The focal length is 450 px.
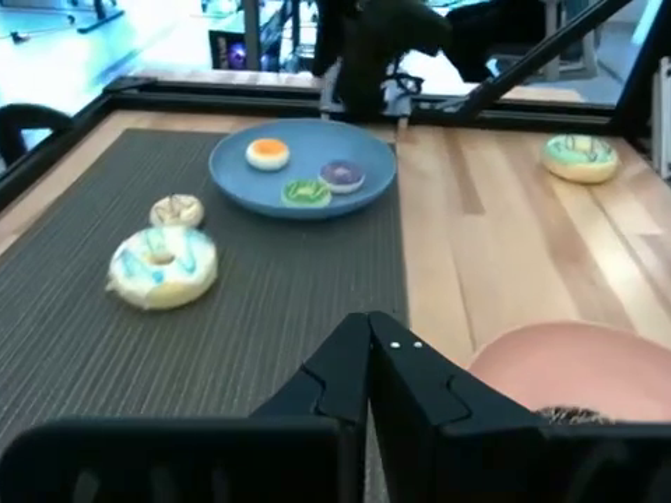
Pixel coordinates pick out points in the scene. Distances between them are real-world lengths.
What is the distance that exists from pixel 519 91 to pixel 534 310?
52.0 cm

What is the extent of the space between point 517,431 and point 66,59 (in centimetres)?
434.7

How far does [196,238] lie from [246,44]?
6.779 feet

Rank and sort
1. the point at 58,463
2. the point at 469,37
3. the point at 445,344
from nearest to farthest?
the point at 58,463 < the point at 445,344 < the point at 469,37

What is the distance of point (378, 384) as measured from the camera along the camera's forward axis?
0.289 ft

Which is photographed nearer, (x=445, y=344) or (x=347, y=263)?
(x=445, y=344)

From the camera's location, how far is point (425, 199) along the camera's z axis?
1.647 ft

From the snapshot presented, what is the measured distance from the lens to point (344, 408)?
0.062 m

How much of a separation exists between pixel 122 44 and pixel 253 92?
3.859m

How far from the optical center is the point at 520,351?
313 mm

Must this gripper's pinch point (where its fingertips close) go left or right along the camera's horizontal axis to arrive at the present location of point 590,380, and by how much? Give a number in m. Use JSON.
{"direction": "right", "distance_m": 0.165}

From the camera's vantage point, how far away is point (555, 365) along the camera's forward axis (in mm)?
313

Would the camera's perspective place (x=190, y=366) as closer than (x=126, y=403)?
No

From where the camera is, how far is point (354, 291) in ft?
1.241

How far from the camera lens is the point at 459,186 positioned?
0.528 meters

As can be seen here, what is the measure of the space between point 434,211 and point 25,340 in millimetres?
381

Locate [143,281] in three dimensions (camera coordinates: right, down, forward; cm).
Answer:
(-14.5, 2.3, 33.8)

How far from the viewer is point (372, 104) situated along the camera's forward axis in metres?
0.623

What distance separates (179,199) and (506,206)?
34.6 cm

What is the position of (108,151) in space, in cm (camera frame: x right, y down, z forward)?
(-28.2, -12.4, 55.7)

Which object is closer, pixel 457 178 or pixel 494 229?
pixel 494 229

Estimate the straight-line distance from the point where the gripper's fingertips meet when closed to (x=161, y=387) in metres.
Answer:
0.235

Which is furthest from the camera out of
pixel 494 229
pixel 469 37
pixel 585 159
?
pixel 469 37

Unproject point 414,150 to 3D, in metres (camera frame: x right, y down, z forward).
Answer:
(0.103, -0.133, 0.596)

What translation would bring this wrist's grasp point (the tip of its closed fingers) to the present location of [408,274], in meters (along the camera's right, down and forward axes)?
(0.056, 0.000, 0.289)

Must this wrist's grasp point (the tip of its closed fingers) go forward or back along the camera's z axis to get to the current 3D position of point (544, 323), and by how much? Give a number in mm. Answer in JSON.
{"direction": "forward", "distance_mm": 212}

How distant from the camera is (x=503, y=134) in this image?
0.648 metres
